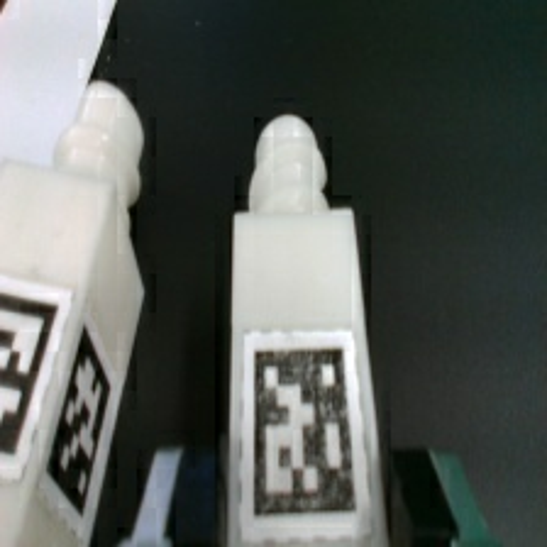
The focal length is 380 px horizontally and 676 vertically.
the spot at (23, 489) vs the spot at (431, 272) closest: the spot at (23, 489)
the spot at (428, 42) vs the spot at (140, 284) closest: the spot at (140, 284)
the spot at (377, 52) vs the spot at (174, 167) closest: the spot at (174, 167)
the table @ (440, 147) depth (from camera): 14.3 centimeters
